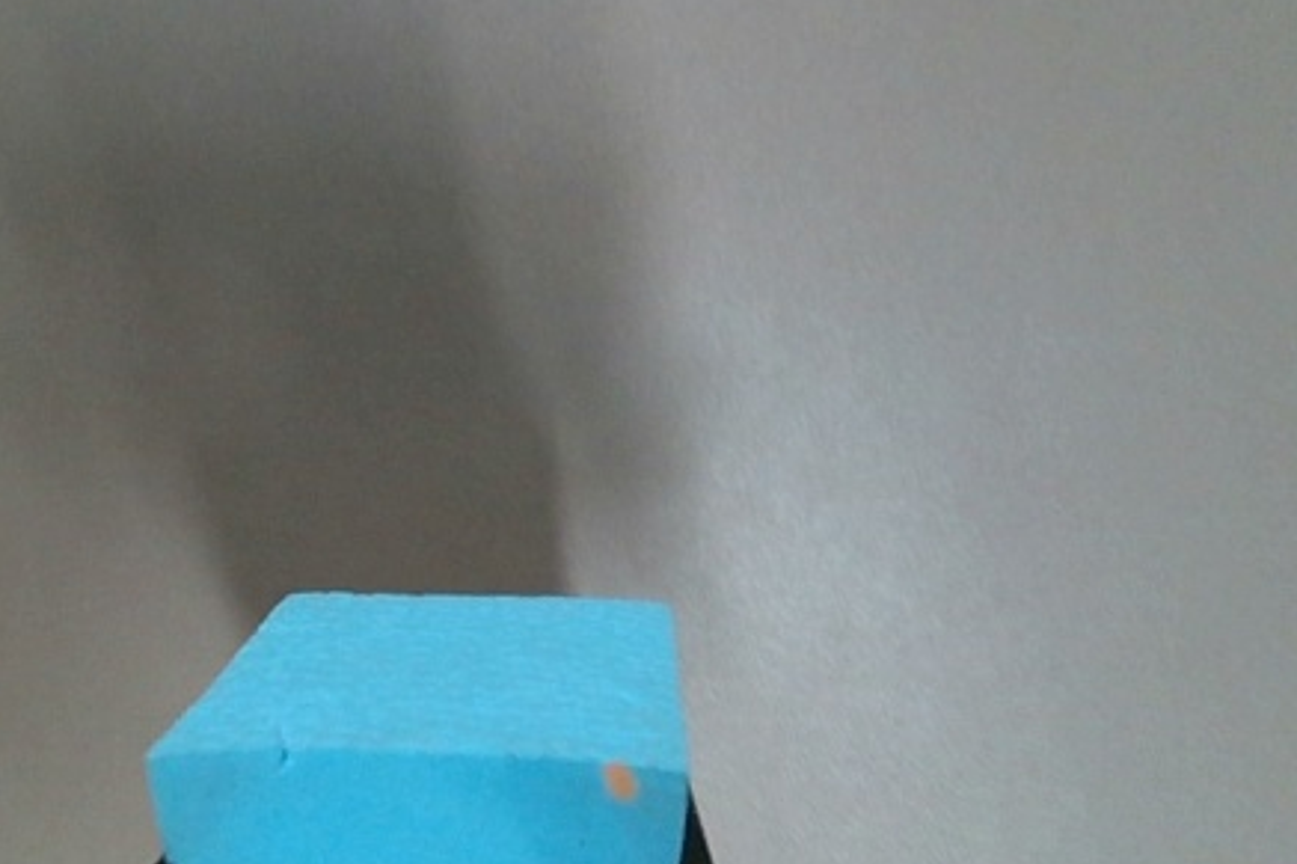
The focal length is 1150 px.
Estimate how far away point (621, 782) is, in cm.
11.3
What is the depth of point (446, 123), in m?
0.23
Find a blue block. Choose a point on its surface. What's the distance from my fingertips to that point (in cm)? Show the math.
Where the fingertips would meet: at (450, 820), depth: about 16.4 cm
Blue block: at (422, 797), depth: about 11.4 cm
Ahead = object depth - fingertip depth = 11.4 - 16.4 = -5.0 cm
Right of the fingertips: about 0.0 cm
Down from the fingertips: about -2.0 cm
Distance = sqrt(ahead^2 + right^2 + down^2) = sqrt((-5.0)^2 + 0.0^2 + (-2.0)^2) = 5.4 cm
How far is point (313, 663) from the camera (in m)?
0.14
